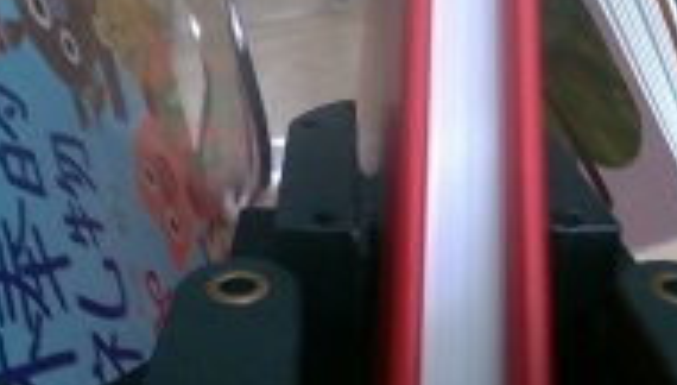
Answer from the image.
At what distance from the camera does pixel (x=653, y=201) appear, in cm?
21.8 centimeters
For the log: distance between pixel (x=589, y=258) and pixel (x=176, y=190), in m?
0.197 meters
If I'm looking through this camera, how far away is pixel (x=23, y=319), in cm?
14.2 centimeters
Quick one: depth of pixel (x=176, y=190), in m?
0.260 meters
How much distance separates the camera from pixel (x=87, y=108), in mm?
203 millimeters
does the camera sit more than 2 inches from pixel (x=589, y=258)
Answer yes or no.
yes
